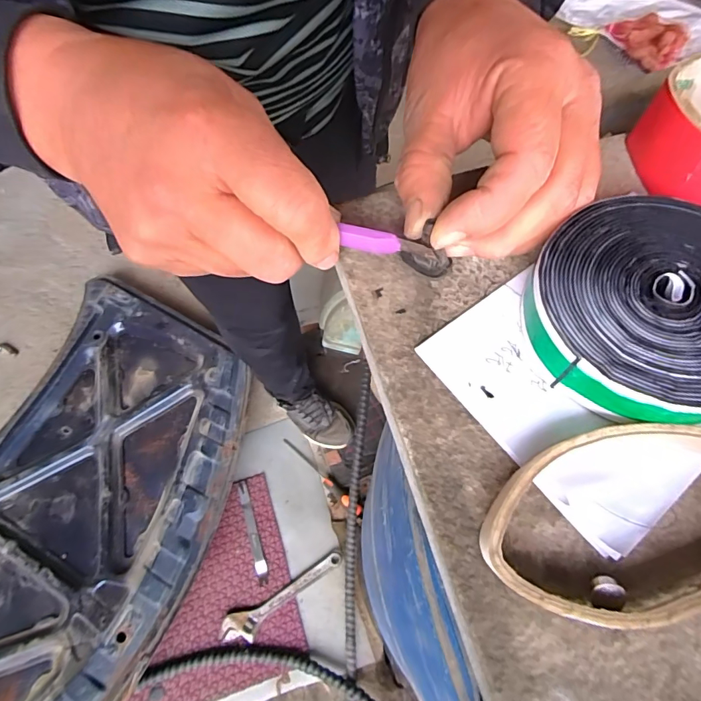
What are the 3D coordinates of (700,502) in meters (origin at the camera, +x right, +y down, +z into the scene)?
(0.130, 0.056, 0.164)

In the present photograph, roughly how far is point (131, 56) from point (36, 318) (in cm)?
147.8

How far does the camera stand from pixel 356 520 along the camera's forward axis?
954 millimetres

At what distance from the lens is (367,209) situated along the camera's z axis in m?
0.231

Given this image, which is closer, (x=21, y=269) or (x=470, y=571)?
(x=470, y=571)

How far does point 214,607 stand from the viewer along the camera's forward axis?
963mm

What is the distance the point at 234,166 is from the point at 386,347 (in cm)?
9.4

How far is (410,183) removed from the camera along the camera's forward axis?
0.195 metres

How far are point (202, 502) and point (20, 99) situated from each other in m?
0.945

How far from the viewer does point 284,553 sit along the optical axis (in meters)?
1.012

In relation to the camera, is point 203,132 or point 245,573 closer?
point 203,132

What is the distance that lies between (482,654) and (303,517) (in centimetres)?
97.2

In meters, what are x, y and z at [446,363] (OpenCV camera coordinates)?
(0.041, 0.006, 0.190)

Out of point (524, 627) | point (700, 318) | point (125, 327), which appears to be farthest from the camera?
point (125, 327)

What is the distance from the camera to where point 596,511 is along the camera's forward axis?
0.160m

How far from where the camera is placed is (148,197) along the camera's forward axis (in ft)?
0.548

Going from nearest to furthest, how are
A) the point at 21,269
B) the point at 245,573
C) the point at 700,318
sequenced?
the point at 700,318, the point at 245,573, the point at 21,269

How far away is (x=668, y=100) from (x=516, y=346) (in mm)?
143

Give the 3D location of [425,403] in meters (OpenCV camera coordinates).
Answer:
(0.031, 0.022, 0.184)

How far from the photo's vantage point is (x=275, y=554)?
1009 mm

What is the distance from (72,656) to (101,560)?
0.578 feet

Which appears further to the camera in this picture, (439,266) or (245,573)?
(245,573)

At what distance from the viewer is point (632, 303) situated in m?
0.172
